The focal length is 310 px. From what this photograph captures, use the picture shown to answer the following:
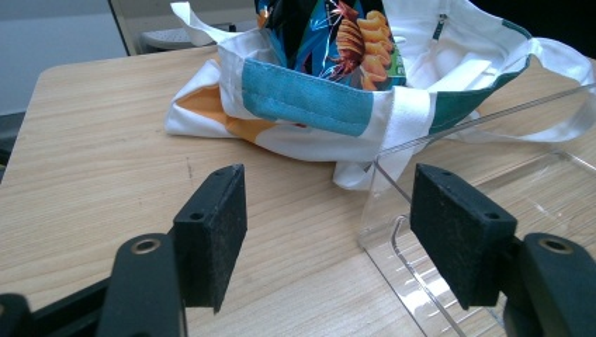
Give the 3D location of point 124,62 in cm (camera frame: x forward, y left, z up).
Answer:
(43.3, 24.9, 15.2)

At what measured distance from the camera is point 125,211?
0.790 feet

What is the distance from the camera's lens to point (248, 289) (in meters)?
0.199

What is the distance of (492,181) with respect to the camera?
0.283 meters

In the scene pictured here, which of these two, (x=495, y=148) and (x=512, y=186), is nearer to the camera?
(x=512, y=186)

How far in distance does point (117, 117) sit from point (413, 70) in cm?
35.7

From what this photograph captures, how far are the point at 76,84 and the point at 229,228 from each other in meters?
0.415

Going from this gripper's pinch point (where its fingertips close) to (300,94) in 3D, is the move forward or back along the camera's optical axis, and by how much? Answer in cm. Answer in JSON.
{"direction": "forward", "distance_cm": 8.9}

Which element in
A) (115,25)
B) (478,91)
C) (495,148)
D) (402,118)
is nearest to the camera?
(402,118)

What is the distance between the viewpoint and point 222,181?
89mm

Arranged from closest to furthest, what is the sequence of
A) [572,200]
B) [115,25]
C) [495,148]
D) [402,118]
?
[402,118], [572,200], [495,148], [115,25]

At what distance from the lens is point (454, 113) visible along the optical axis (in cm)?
22.0

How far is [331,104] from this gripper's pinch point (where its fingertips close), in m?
0.101

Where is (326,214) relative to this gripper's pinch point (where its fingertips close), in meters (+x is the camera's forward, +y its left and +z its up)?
(0.134, -0.013, -0.029)

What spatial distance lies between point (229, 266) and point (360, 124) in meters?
0.147

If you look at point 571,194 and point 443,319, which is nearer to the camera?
point 443,319

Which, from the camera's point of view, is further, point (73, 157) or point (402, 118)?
point (73, 157)

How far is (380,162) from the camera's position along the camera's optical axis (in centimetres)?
18.4

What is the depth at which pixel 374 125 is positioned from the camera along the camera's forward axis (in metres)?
0.204

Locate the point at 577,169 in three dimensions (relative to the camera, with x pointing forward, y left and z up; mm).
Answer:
(298, -274, -1)

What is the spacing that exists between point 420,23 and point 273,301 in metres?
0.359

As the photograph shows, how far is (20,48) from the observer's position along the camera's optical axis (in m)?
1.120

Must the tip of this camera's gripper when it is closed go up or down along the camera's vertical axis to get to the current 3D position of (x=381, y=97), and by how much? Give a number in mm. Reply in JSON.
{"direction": "up", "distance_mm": 53}

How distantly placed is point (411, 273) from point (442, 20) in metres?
0.306

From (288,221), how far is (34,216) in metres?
0.197

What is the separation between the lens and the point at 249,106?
21.9 centimetres

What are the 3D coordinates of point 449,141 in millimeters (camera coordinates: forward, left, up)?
(324, -160, 29)
